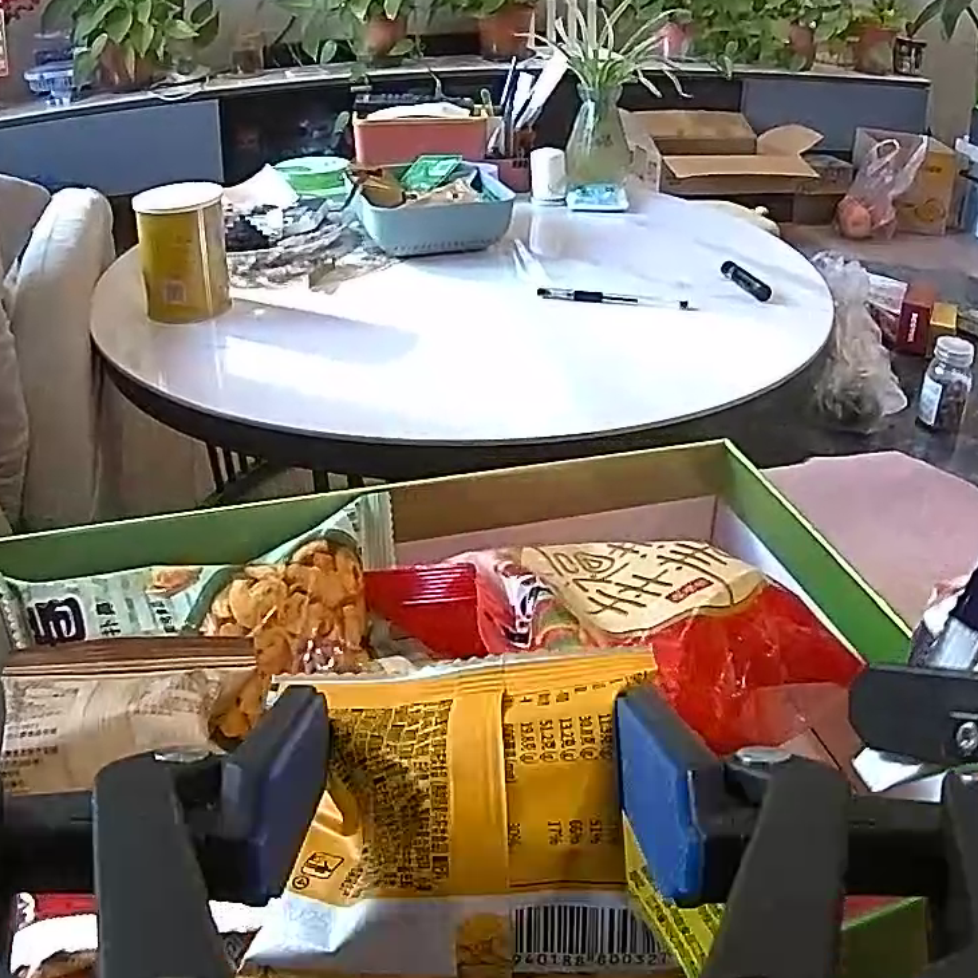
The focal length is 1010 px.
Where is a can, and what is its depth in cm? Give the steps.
Pixel: (176, 219)
Edges: (176, 183), (190, 322)
Span in pixels = sqrt((190 - 176)**2 + (322 - 183)**2) = 140 px
Physical span ~ 13.1 cm
Distance from the camera = focal length * physical span / span in pixels = 1010 * 13.1 / 140 = 94.5 cm
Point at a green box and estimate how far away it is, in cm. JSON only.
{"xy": [764, 527], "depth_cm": 34.6}
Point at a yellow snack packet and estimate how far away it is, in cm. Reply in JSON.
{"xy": [465, 847], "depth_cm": 13.1}
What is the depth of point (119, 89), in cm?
209.0
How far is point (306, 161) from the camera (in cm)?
122.7
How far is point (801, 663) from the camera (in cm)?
28.8
